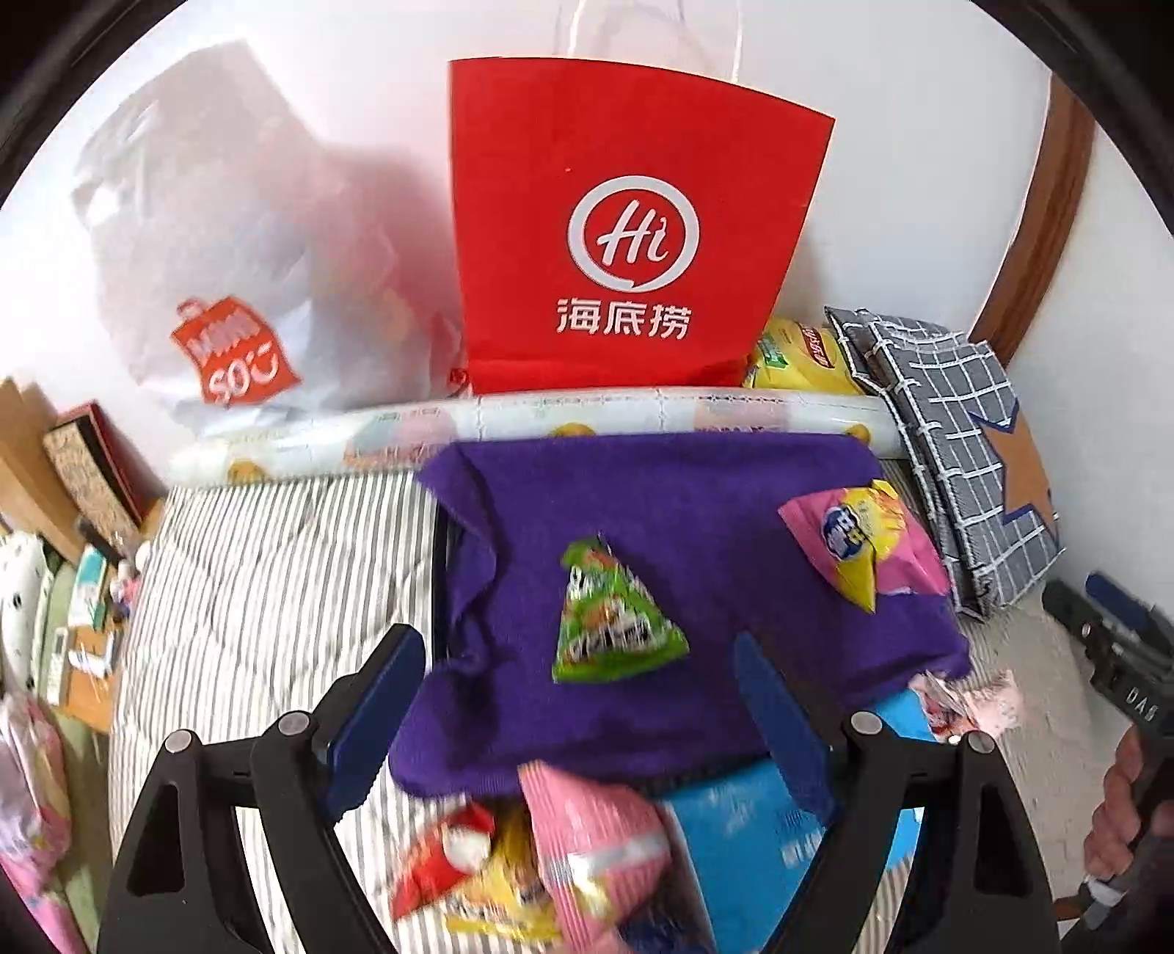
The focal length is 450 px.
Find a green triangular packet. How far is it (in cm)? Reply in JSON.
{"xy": [617, 624], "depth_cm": 21.3}
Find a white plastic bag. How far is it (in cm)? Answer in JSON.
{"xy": [235, 243], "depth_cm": 16.0}
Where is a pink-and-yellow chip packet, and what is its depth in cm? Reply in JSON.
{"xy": [866, 544], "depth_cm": 24.2}
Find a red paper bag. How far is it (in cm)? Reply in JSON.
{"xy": [624, 221], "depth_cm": 23.7}
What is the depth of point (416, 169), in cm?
26.4
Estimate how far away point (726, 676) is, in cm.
23.9
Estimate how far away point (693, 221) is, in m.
0.24
